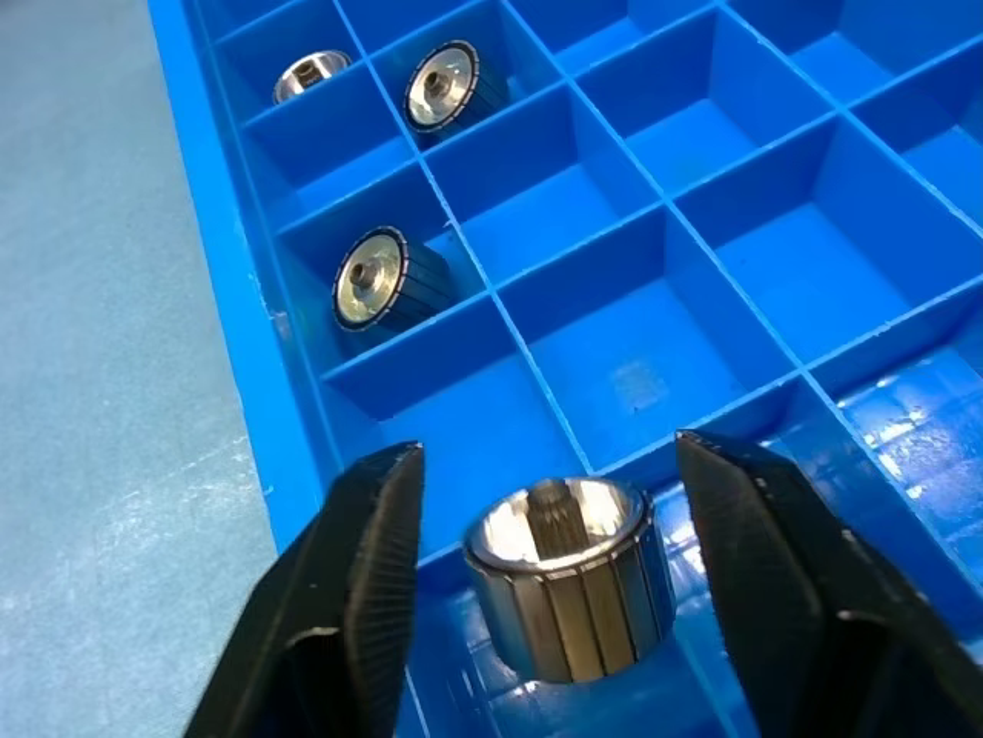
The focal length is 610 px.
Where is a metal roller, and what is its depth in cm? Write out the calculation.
Location: (573, 592)
Opposite edges: (480, 602), (660, 557)
Size in the image = sqrt((660 - 480)^2 + (602 - 557)^2) = 186 px
Physical size: about 3.3 cm
Distance from the camera = focal length * physical size / size in the image = 610 * 3.3 / 186 = 10.8 cm
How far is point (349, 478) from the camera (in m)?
0.088
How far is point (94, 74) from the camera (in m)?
0.363
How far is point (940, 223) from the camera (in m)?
0.144
